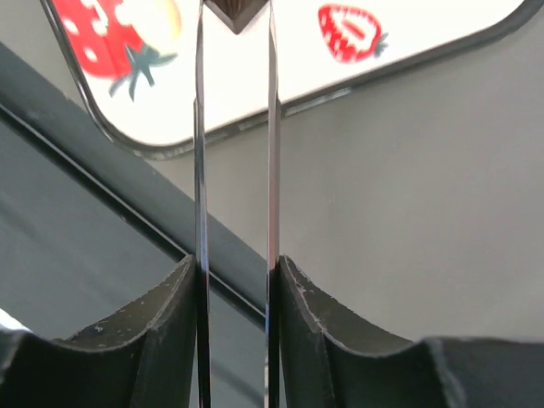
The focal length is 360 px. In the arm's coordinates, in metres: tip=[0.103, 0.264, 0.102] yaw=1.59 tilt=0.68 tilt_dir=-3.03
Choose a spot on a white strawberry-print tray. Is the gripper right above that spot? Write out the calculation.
White strawberry-print tray: at (339, 34)
Going straight down, the gripper lands at: (251, 216)
Offset right in the picture ≈ 0.049 m
Offset up in the picture ≈ 0.109 m
Picture right, in the arm's axes = (cos(yaw), sin(yaw)) = (cos(1.59), sin(1.59)) = (-0.019, 1.000)
Picture up, in the arm's axes = (-sin(yaw), cos(yaw)) = (-1.000, -0.019)
Move = offset right · picture right + offset up · picture up = 0.049 · (-0.019, 1.000) + 0.109 · (-1.000, -0.019) = (-0.110, 0.047) m
Goal = tip + move = (0.103, 0.264) + (-0.110, 0.047) = (-0.007, 0.311) m
Length of the move = √((-0.110)² + 0.047²) = 0.120 m
Lined up (within 0.02 m)? 0.120 ≥ 0.02, so no
